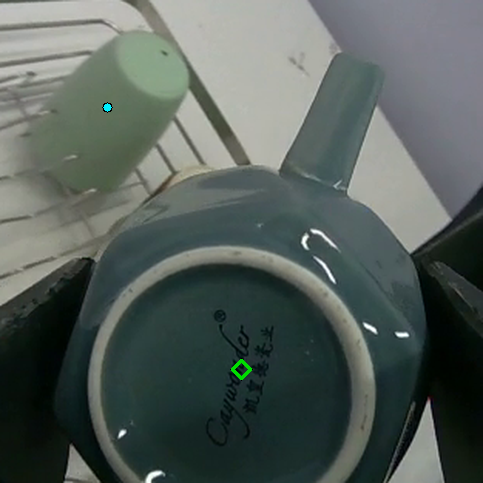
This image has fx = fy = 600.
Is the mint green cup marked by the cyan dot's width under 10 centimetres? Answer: yes
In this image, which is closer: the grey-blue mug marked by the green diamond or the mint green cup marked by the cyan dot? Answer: the grey-blue mug
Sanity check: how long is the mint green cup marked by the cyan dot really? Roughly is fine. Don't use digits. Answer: twelve centimetres
